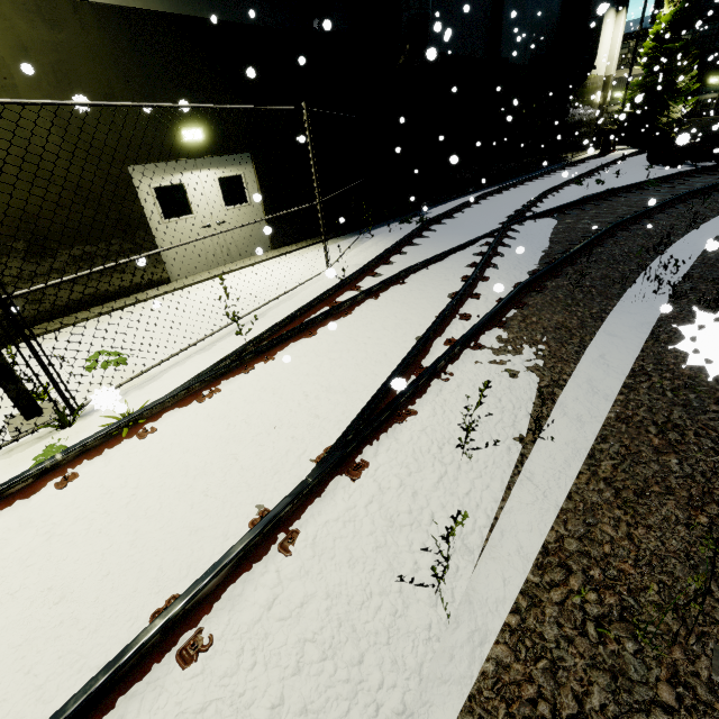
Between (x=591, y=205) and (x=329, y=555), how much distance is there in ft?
42.0

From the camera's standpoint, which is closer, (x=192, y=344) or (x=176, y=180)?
(x=192, y=344)

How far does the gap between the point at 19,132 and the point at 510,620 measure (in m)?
9.46

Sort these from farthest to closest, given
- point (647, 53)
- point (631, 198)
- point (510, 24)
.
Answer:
1. point (647, 53)
2. point (510, 24)
3. point (631, 198)

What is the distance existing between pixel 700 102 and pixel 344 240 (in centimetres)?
3532

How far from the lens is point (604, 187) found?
14.4 metres

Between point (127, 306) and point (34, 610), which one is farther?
point (127, 306)

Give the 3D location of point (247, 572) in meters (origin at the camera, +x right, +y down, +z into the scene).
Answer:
(-0.70, 1.34, 2.26)

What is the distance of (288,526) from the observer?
249 cm

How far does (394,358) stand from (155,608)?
3088mm

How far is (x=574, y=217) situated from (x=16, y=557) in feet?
40.3

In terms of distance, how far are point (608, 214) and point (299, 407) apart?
10.6 m

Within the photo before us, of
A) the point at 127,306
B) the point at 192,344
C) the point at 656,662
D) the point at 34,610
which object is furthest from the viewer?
the point at 127,306

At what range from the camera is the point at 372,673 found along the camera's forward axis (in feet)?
6.03

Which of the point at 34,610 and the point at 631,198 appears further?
the point at 631,198

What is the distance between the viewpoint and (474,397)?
358 centimetres

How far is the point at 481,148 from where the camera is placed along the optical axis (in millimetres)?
17359

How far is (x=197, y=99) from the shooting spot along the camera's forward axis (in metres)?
7.94

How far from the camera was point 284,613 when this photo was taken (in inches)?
80.3

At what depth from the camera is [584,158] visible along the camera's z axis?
22375 mm

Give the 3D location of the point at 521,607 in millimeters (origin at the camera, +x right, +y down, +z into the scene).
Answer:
(944, 1440, 2090)

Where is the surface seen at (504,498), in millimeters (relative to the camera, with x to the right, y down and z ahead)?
(1095, 1044, 2705)

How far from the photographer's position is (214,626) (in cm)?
201
